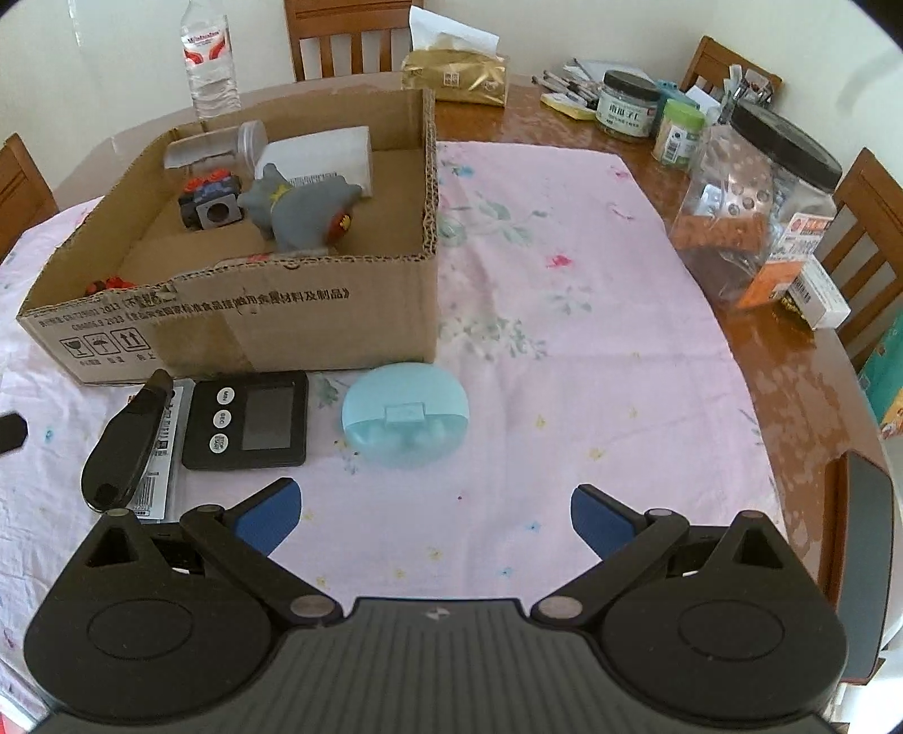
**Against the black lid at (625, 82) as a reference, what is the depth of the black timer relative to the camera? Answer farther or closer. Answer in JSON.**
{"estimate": "closer"}

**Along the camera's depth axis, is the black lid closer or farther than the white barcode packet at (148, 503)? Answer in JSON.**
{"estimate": "farther"}

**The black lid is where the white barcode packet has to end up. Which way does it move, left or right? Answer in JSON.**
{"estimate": "right"}

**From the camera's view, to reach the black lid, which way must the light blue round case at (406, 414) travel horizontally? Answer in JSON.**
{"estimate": "right"}

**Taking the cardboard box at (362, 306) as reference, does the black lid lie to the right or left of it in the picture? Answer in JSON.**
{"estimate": "right"}

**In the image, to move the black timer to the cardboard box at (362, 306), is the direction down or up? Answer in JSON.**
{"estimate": "up"}

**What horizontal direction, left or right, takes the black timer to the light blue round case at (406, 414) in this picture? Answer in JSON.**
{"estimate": "right"}

